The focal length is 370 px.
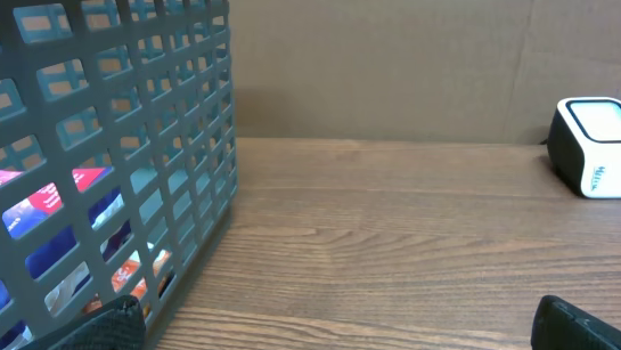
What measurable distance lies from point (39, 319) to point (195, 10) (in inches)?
8.42

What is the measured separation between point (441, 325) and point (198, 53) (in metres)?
0.28

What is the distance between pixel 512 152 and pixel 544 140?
0.223ft

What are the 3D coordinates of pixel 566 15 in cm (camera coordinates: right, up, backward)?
(34.7, 21.6, -48.2)

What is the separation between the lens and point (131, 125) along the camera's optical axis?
0.689ft

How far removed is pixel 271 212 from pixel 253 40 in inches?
11.61

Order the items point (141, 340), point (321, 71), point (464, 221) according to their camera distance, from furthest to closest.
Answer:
point (321, 71)
point (464, 221)
point (141, 340)

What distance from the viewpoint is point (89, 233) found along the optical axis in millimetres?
188

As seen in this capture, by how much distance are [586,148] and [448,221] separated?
7.28 inches

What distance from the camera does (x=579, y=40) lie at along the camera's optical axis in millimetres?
492

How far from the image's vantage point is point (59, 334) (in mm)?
70

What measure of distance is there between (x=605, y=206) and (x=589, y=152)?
0.222 ft

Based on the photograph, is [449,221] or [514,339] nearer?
[514,339]

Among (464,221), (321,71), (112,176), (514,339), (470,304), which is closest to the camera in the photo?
(112,176)

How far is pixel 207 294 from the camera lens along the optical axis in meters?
0.34

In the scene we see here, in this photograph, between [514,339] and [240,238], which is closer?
[514,339]

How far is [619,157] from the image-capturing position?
39.7 centimetres

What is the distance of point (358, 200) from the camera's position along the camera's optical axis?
0.46 metres

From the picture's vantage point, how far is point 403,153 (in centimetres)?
56.8

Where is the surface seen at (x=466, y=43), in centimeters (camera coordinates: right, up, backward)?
(22.7, 19.0, -52.6)

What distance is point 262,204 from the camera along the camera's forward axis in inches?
18.29

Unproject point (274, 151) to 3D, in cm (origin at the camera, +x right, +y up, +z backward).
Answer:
(-5.8, 3.8, -60.8)

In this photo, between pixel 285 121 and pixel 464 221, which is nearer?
pixel 464 221
